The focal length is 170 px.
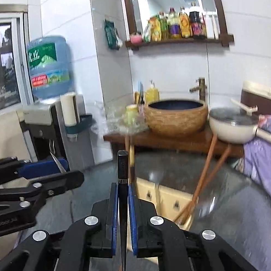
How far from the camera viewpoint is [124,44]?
3.815ft

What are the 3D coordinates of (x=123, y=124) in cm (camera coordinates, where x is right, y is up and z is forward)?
(-7.6, 7.0, 103.8)

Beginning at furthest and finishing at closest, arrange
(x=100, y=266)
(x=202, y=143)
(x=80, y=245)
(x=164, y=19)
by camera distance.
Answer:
1. (x=164, y=19)
2. (x=202, y=143)
3. (x=100, y=266)
4. (x=80, y=245)

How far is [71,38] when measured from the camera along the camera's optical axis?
36.19 inches

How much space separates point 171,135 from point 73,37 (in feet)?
2.84

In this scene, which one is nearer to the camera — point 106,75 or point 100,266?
point 100,266

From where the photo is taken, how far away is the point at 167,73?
117.6cm

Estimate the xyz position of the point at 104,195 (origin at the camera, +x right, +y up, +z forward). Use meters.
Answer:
(-0.099, -0.195, 0.518)

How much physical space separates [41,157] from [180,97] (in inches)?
43.56

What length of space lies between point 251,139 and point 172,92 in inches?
26.89

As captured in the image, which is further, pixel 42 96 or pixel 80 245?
pixel 42 96

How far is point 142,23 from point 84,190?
3.973 feet

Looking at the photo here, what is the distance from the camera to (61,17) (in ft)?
2.88

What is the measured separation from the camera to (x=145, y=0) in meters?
1.00

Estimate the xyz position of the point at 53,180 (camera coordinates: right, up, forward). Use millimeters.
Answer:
(-72, -39, 132)

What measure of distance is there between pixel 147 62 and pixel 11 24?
3.532 ft

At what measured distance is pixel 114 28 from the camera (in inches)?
37.57

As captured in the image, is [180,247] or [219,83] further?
[219,83]

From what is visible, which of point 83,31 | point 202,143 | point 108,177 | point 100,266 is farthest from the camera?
point 83,31

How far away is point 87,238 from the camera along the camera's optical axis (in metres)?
0.07

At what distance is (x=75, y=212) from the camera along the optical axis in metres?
0.45

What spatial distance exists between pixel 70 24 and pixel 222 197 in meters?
1.22

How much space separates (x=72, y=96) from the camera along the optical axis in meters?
0.84
